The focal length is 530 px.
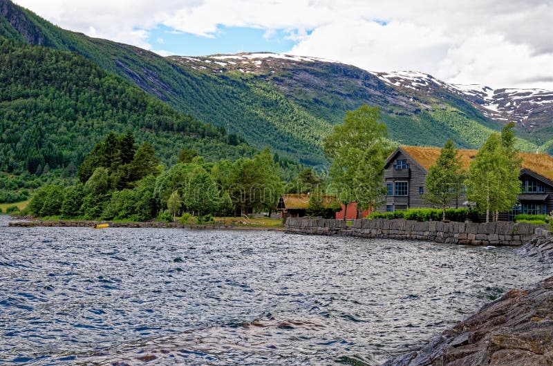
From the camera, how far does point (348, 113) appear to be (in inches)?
3093

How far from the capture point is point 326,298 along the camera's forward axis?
19297mm

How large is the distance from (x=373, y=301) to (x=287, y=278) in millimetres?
6723

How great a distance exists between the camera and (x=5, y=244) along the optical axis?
48.2 metres

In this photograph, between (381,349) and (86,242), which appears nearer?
(381,349)

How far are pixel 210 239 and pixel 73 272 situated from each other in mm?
33405

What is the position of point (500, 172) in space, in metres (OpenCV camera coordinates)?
(23.27, -1.12, 54.84)

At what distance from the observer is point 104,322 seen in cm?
1551

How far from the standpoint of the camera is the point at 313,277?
990 inches

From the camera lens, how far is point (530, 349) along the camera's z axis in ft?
22.4

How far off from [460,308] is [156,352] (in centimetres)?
1023

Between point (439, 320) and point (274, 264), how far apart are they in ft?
53.2

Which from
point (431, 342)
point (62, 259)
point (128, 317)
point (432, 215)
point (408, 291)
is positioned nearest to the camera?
point (431, 342)

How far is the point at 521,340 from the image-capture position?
6.93 meters

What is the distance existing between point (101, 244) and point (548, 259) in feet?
122

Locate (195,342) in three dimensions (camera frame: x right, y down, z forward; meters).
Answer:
(-2.05, 4.01, 13.27)

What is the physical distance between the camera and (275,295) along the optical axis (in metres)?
20.0

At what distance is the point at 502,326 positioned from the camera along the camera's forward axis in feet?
32.1

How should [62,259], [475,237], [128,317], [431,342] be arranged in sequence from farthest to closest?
[475,237], [62,259], [128,317], [431,342]

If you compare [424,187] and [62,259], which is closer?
[62,259]

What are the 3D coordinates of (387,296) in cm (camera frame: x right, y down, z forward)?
(414, 425, 1969)

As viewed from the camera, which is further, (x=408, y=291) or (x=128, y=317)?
(x=408, y=291)

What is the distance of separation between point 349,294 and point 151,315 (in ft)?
25.3
